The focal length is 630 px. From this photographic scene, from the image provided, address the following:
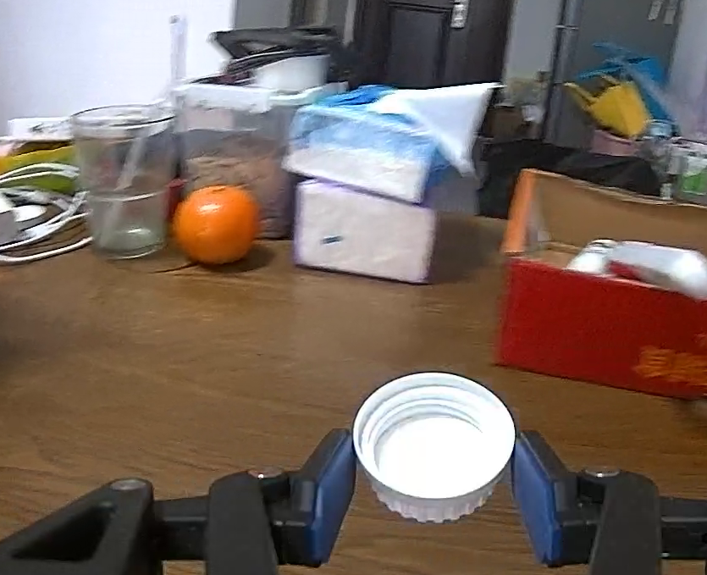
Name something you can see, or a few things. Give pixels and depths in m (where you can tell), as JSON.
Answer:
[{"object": "white ribbed bottle cap", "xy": [433, 446], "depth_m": 0.151}, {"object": "wooden table", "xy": [144, 370], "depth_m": 0.339}, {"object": "glass", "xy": [124, 181]}]

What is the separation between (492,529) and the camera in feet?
0.82

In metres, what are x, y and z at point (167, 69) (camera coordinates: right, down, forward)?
(-0.849, -0.957, 2.628)

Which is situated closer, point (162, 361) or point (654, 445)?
point (654, 445)

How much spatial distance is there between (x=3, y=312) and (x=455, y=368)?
0.975 ft

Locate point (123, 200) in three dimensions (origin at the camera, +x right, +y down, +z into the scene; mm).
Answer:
(-173, -64, 449)

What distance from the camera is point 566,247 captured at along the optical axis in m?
0.55

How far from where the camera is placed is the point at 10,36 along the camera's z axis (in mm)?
2671

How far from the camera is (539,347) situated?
35.5cm

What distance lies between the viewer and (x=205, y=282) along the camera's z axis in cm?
44.5

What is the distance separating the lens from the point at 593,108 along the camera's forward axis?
8.295 ft

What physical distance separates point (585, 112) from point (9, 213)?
2639 millimetres

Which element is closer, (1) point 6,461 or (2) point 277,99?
(1) point 6,461

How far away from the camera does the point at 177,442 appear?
0.943 feet

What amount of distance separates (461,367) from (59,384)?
230 mm

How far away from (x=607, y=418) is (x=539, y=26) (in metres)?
4.53

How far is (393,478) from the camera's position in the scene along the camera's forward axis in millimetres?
145

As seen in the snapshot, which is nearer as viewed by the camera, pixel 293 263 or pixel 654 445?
pixel 654 445
